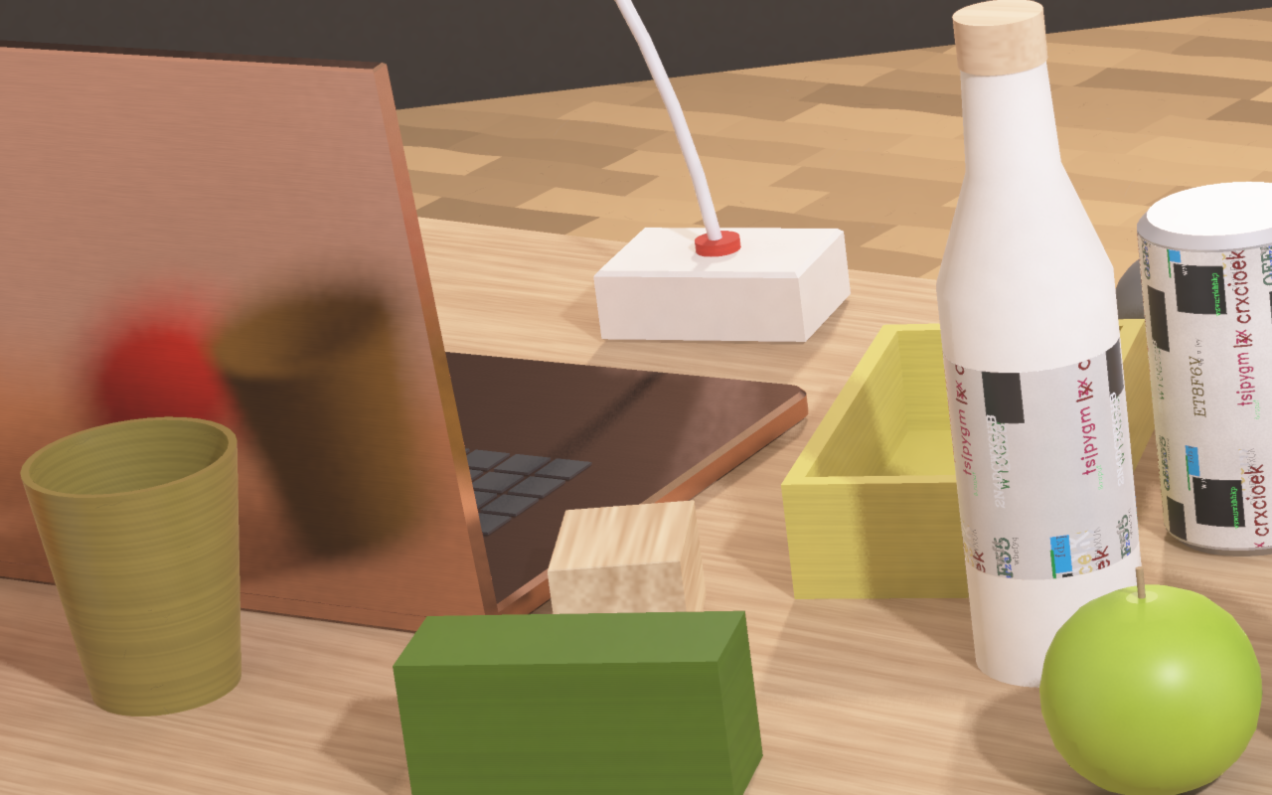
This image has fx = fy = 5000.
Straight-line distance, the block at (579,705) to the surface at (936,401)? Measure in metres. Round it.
About 0.3m
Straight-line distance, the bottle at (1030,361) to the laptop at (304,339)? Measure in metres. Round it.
About 0.3m
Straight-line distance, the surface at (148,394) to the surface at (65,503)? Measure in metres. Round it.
About 0.1m
